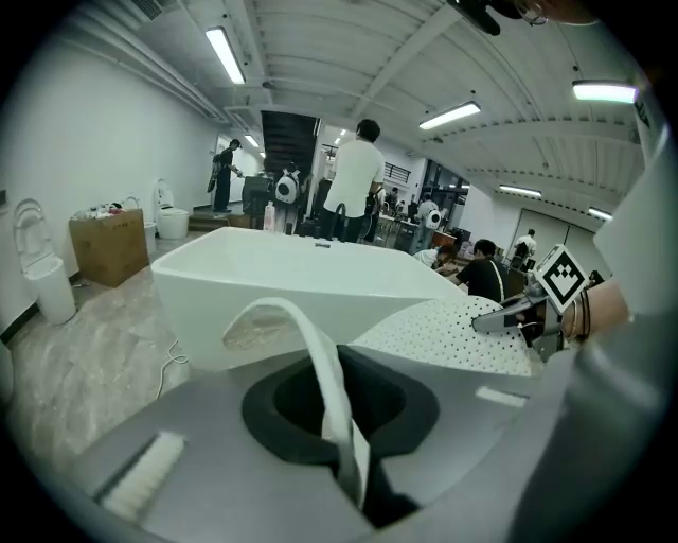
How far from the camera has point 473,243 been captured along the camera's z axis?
4672 millimetres

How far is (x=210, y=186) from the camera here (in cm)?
256.4

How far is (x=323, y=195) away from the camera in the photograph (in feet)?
10.423
